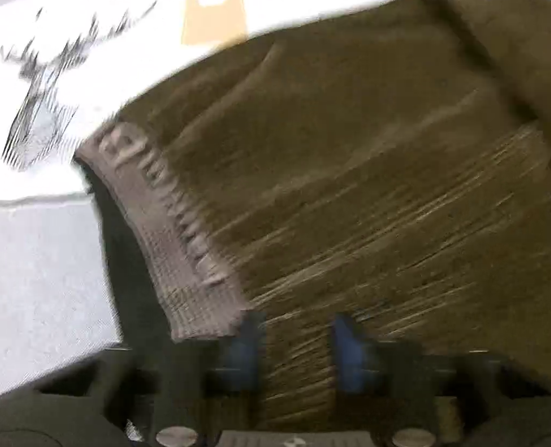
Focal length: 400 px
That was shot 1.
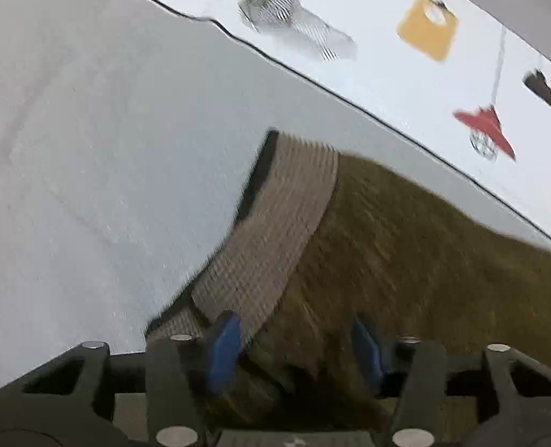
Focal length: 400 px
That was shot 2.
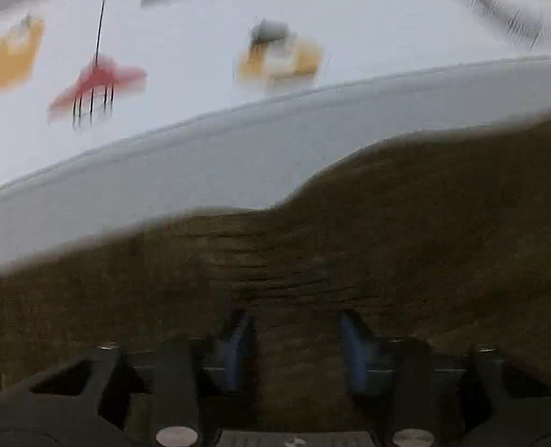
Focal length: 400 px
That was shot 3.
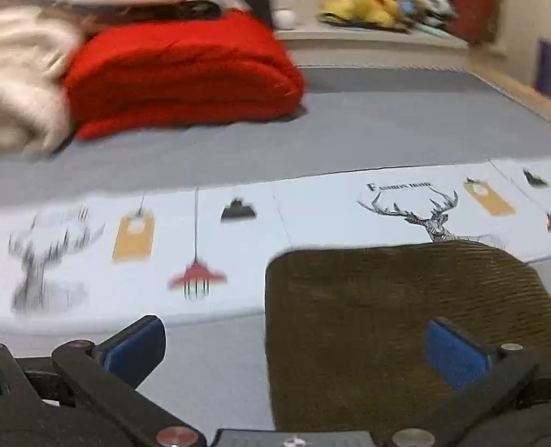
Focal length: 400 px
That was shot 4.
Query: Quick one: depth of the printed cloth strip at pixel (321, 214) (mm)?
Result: 641 millimeters
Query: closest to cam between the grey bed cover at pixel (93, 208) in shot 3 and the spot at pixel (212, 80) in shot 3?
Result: the grey bed cover at pixel (93, 208) in shot 3
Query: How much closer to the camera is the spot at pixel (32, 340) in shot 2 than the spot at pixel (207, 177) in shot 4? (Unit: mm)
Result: 545 millimeters
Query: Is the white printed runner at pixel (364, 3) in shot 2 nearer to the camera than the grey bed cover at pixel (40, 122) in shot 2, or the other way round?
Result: the grey bed cover
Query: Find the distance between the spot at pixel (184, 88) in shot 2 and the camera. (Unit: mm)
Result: 301 millimeters
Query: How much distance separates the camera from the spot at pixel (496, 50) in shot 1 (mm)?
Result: 280 millimeters
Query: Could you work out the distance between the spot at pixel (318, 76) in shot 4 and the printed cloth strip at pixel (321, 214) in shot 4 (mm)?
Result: 889 millimeters
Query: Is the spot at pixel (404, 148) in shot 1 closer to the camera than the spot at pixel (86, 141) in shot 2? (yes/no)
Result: yes
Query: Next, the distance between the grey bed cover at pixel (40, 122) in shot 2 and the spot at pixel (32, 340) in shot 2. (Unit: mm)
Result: 161 millimeters
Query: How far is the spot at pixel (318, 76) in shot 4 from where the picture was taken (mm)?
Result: 1364 millimeters
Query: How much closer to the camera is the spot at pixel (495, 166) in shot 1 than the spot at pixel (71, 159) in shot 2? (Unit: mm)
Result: 37 millimeters
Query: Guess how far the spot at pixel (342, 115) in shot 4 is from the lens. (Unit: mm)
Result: 1020 millimeters
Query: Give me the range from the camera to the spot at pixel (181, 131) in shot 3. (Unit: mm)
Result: 237 millimeters
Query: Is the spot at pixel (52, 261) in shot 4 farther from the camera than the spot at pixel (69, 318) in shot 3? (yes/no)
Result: yes
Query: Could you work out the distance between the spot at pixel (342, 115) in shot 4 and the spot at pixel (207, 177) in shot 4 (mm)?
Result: 447 millimeters
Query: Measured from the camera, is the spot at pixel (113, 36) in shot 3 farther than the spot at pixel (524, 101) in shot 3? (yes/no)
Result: yes
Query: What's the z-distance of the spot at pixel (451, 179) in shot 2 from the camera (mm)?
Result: 324 millimeters
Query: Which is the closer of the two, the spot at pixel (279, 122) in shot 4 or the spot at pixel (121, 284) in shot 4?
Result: the spot at pixel (121, 284) in shot 4
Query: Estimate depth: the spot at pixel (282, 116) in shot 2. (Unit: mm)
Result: 309 millimeters
